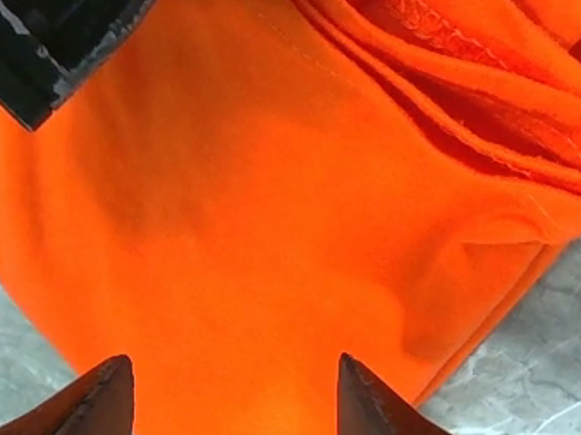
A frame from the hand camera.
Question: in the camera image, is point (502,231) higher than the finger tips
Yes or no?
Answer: yes

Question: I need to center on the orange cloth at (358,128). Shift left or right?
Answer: right

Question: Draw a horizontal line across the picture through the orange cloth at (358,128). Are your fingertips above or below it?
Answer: below

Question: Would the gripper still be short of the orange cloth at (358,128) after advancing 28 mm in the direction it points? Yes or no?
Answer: yes

